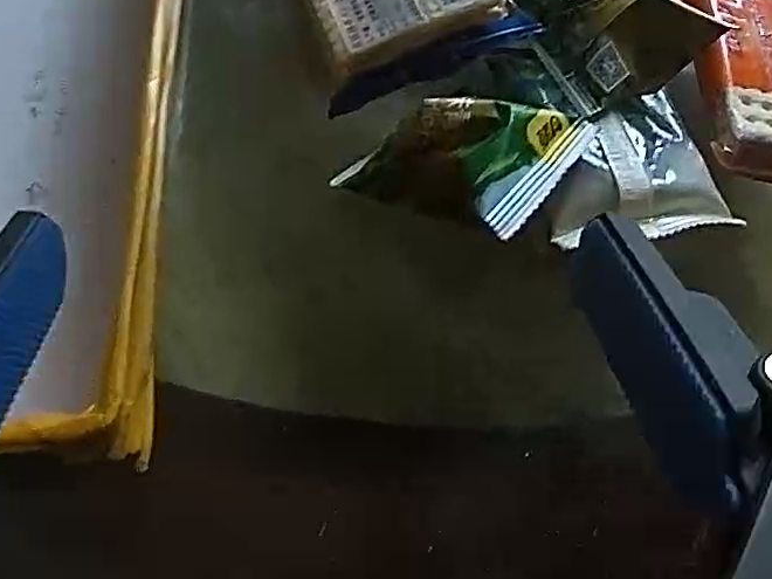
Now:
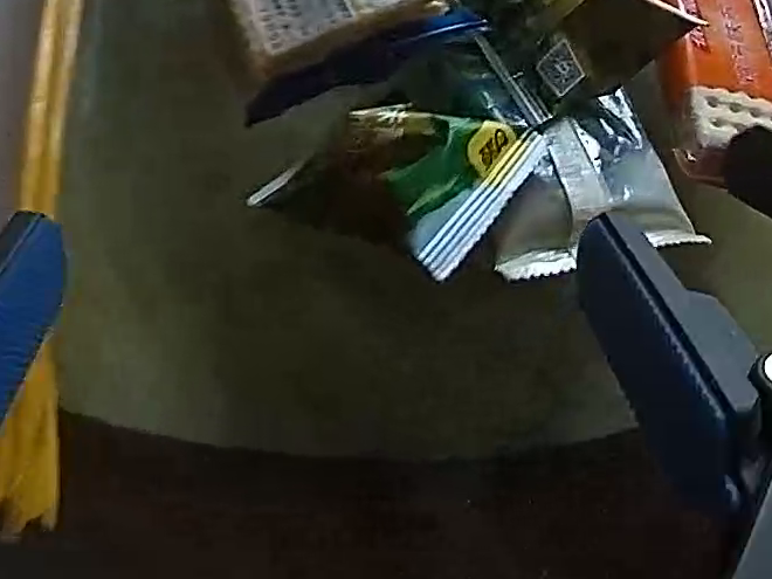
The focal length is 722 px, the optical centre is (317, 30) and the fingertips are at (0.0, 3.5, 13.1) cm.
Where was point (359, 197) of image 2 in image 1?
[429, 179]
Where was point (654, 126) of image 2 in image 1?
[693, 121]
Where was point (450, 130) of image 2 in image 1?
[511, 114]
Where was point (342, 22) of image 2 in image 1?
[414, 25]
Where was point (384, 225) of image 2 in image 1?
[452, 202]
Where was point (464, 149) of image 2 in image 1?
[524, 130]
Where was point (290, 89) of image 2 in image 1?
[367, 86]
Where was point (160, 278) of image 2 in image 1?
[244, 255]
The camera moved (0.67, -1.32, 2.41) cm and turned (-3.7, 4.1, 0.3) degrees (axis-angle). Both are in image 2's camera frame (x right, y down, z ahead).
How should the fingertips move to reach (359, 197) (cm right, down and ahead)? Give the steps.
Same point in image 1: (429, 179)
Lens distortion: small
Without the rotation = (429, 179) rotated by (3.7, -4.1, -0.3) degrees = (376, 129)
Shift in y = 129 − 197 = -68 px
Pixels from centre = 129 − 30 = 99 px
Depth = (focal length × move down − pixels from centre × move ahead) / shift = (722 × (-1.32) − 99 × 2.41) / (-68) = (-953.04 − 238.59) / (-68) = -1191.63 / (-68) = 17.5 cm
Right of the camera = (x − centre x) × depth / focal length = (359 − 317) × 17.5 / 722 = 1.0 cm
Down from the camera = (y − centre y) × depth / focal length = (197 − 30) × 17.5 / 722 = 4.0 cm
From the fingertips = (right, down, depth) − fingertips = (1.0, 4.0, 17.5) − (0.0, 3.5, 13.1) = (1.0, 0.5, 4.4) cm
Between the fingers? no
